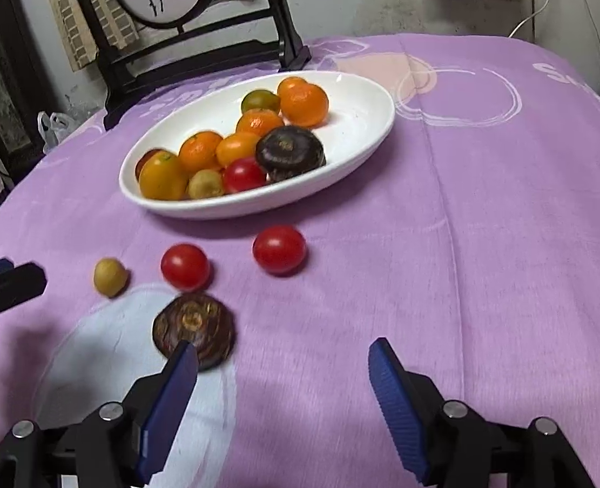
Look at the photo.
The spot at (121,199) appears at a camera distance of 29.8 centimeters.
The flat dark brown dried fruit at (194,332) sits 15.3 centimeters from the camera.
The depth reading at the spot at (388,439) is 11.8 centimeters.
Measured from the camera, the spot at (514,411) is 10.8 centimeters away.
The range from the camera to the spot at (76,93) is 122.3 centimeters.
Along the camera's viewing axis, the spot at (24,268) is 12.3 centimeters out.
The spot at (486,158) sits 22.3 centimeters from the camera.
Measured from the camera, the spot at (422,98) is 30.5 centimeters away.
